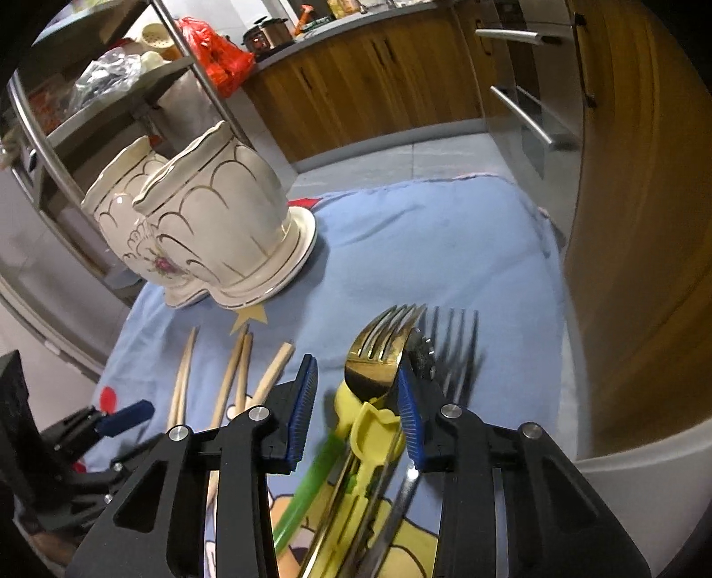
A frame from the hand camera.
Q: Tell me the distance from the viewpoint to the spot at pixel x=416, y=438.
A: 71 millimetres
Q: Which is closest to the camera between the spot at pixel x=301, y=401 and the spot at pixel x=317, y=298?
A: the spot at pixel x=301, y=401
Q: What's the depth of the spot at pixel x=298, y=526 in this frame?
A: 91 millimetres
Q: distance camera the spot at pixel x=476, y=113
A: 1095 millimetres
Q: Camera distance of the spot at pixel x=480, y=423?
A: 70 millimetres
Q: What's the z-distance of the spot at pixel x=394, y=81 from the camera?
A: 1048 millimetres
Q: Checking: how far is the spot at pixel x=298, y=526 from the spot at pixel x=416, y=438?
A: 82 millimetres
